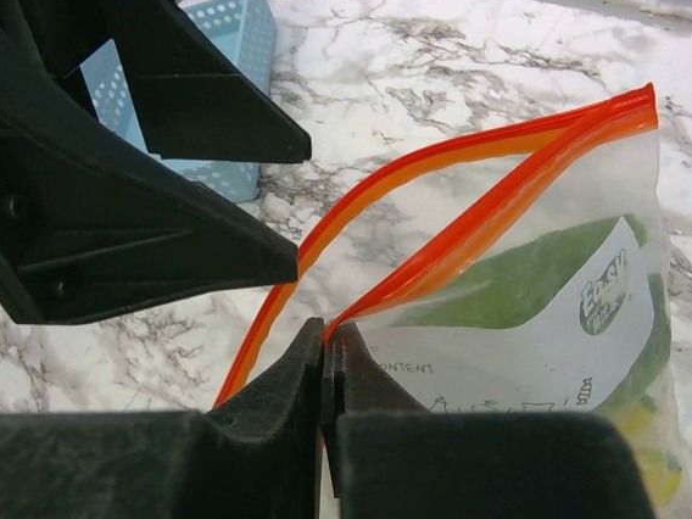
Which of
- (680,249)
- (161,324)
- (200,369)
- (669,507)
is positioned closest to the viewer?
(669,507)

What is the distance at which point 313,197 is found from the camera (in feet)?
1.550

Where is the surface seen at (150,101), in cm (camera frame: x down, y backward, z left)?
(-6.6, -20.0, 8.1)

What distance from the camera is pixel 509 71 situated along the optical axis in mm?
472

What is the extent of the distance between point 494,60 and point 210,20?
359 millimetres

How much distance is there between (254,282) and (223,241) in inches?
0.73

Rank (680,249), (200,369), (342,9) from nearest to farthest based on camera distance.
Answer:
(680,249) → (200,369) → (342,9)

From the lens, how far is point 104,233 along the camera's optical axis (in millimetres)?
141

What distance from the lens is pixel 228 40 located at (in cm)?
62.0

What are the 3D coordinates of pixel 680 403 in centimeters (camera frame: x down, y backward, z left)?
(9.5, -30.8, -22.0)

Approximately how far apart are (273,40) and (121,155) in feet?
1.707

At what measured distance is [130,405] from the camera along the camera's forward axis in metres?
0.428

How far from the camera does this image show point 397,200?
44.2 centimetres

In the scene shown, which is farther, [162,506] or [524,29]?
[524,29]

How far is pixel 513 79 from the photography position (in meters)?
0.466

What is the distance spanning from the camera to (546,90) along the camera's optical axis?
17.66 inches

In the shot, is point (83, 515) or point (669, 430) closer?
point (83, 515)

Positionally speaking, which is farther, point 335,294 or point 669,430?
point 335,294

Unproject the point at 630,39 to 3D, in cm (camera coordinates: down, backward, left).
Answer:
(-20.7, -44.8, -26.8)

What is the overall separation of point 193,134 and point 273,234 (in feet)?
0.280

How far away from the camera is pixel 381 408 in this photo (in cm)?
7.8

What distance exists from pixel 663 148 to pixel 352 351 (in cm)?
39.8
